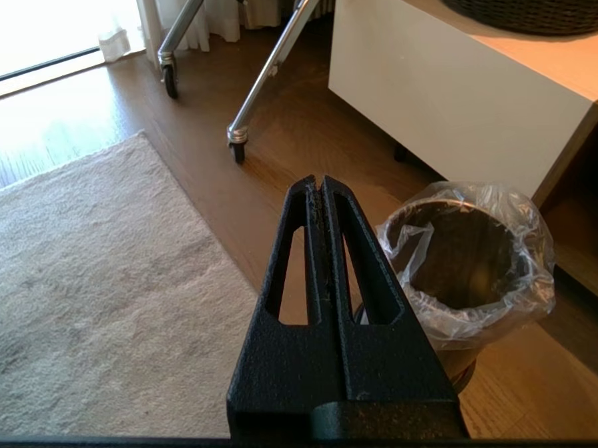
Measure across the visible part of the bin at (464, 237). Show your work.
True size ~ 23.7 cm
Opposite edges: (435, 182), (512, 330)
Apparent size = sqrt((512 - 435)**2 + (330 - 182)**2) = 167 px
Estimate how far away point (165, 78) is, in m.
1.29
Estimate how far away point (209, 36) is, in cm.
159.3
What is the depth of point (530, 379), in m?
0.78
